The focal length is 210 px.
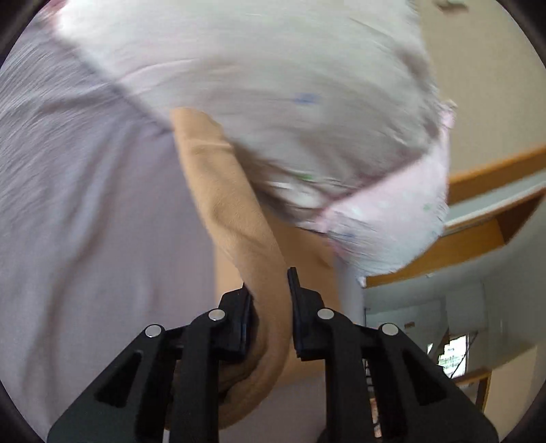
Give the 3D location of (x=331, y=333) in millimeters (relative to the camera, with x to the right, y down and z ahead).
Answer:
(22, 41, 68)

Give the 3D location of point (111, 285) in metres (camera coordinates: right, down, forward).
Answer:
(-0.116, 0.046, 0.116)

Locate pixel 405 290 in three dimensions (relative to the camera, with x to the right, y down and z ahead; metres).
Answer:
(1.504, 0.758, 1.932)

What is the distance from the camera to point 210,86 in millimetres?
148

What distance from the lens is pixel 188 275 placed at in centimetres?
18.0

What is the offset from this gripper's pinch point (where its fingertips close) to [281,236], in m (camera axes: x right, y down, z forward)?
(0.016, -0.014, 0.200)

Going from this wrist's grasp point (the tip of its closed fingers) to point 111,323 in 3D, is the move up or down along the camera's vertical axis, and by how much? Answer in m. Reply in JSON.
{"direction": "down", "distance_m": 0.038}

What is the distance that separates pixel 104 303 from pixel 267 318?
0.12 metres

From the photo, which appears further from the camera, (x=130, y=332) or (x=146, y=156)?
(x=146, y=156)

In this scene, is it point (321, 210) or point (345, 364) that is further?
point (321, 210)

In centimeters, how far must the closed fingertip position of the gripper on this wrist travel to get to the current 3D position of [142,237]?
10.9

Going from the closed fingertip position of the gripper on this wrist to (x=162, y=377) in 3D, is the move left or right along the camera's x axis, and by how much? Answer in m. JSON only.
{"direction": "left", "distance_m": 0.036}

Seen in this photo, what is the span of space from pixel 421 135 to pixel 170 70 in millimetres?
346

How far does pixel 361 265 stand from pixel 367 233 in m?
0.20

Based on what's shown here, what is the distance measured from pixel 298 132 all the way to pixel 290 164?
0.166 ft

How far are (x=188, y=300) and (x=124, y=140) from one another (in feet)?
0.52

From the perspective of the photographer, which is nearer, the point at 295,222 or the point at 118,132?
the point at 118,132

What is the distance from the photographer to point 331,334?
0.07 meters

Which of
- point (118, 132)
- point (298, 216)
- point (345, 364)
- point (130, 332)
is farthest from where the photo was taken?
point (298, 216)

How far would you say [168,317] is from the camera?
149 millimetres

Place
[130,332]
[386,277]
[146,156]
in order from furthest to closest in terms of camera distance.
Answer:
[386,277] > [146,156] > [130,332]

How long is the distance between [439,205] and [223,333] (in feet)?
1.89

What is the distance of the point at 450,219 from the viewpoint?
0.69 m

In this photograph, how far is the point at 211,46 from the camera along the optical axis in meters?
0.12

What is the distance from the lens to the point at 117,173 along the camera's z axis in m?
0.14

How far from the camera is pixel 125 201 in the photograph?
0.14 meters

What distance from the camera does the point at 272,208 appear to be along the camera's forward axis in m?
0.33
